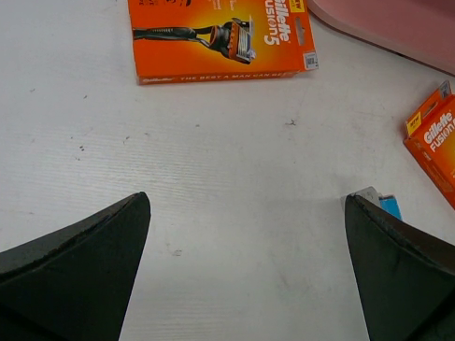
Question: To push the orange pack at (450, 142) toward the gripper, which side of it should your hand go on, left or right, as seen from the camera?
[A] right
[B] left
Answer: A

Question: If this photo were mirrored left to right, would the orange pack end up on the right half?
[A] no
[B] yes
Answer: A

